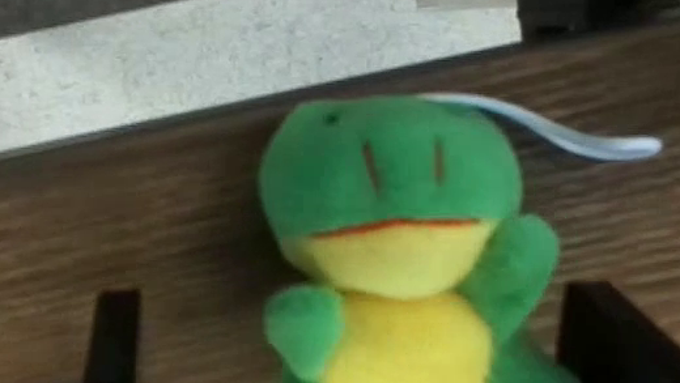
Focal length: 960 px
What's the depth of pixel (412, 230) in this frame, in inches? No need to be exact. roughly 5in
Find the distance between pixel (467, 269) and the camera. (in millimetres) roughly 147mm
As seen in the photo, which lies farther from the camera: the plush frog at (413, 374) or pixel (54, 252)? pixel (54, 252)
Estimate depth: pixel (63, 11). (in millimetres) roughly 154mm
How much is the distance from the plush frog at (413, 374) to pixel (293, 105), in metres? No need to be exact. roughly 0.05m
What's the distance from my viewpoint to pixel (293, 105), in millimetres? roughly 167mm
